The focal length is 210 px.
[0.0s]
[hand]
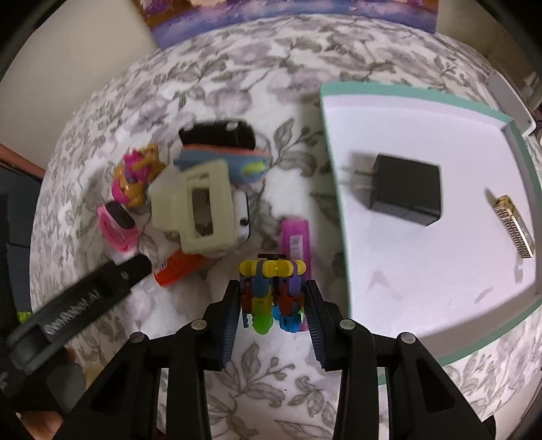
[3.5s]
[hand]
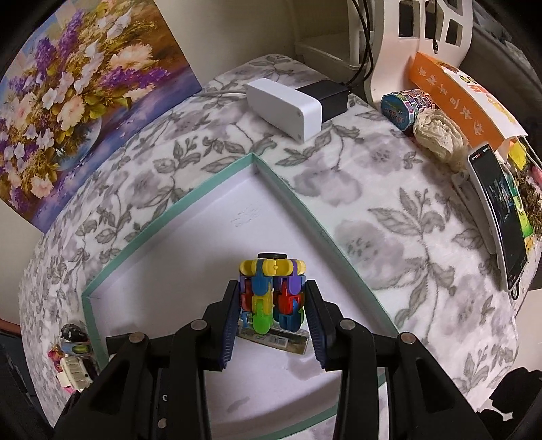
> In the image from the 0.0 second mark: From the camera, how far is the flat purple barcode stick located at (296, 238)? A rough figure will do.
~0.14 m.
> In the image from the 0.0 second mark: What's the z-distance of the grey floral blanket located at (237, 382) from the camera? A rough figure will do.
~0.14 m.
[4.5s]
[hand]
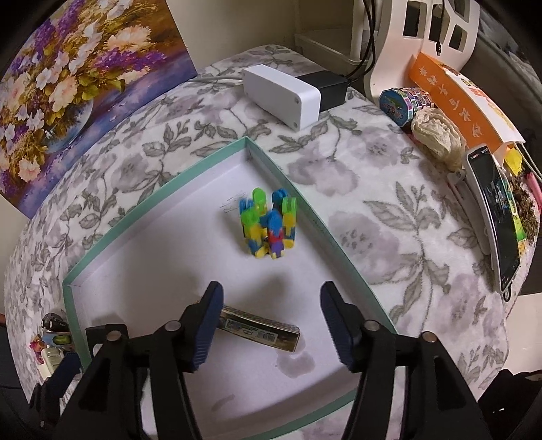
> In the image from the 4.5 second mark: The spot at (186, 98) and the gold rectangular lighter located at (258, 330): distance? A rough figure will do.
~0.34 m.
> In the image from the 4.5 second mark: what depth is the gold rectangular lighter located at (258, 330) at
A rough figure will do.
~0.13 m.
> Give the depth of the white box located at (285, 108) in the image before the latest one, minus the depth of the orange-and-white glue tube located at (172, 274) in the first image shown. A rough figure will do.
0.05 m.
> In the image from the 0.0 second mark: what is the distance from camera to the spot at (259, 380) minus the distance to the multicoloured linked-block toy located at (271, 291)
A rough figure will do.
~0.03 m.
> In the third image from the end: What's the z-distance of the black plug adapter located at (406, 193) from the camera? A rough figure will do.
~0.11 m.
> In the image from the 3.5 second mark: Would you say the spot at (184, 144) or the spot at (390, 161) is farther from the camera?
The spot at (184, 144).
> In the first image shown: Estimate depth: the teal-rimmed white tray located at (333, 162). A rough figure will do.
~0.13 m.
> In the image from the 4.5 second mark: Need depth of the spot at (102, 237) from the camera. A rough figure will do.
~0.17 m.
